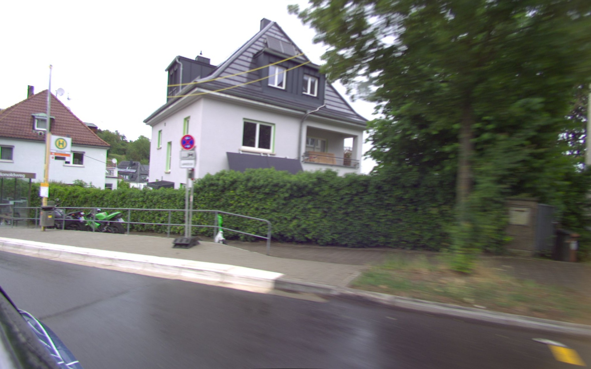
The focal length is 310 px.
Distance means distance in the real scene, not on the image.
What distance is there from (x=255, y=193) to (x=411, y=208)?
5.06 meters

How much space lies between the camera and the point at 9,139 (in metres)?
25.9

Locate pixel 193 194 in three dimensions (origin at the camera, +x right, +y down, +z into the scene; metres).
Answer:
(-3.72, 0.39, 11.73)

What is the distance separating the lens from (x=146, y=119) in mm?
19884

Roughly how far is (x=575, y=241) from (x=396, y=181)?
5.60m

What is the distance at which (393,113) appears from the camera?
937cm

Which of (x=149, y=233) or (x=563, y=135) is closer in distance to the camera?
(x=563, y=135)

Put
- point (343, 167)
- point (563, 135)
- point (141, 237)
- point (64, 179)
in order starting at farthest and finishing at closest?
point (64, 179), point (343, 167), point (141, 237), point (563, 135)

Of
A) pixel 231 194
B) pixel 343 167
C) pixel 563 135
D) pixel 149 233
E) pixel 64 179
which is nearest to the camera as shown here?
pixel 563 135

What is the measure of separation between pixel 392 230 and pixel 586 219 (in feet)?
21.9

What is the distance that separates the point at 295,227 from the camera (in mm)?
10170

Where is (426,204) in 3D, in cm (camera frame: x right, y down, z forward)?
(383, 59, 866)

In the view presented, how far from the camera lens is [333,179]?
10.2m

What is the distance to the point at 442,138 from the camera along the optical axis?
9600mm

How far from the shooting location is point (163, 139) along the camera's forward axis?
703 inches

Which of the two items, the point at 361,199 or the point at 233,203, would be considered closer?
the point at 361,199

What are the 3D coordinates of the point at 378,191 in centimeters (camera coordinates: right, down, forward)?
(265, 22, 926)

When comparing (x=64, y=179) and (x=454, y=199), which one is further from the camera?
(x=64, y=179)

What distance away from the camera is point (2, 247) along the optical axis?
8.72 meters

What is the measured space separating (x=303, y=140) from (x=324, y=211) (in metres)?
6.05

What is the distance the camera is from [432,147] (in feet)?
28.5

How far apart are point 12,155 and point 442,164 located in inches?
1320

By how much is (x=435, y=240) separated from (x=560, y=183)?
139 inches
